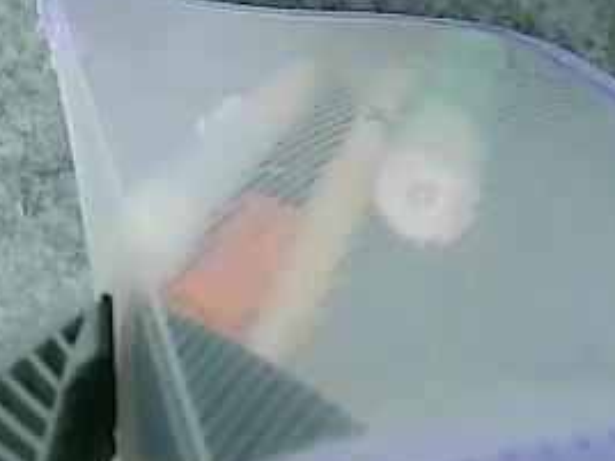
the spot at (157, 118) vs the spot at (287, 63), which is further away

the spot at (287, 63)

If I'm looking through this camera, how far away is the spot at (47, 106)?

26.4 centimeters

I need to know which is nearer the camera, the spot at (416, 1) or the spot at (219, 69).

the spot at (219, 69)

What's the depth of the spot at (287, 99) in this frame?

23.3 centimeters

distance camera the spot at (255, 58)

24.7 centimeters

Measure the spot at (47, 106) to the spot at (287, 63), straight line.

6.5 centimeters

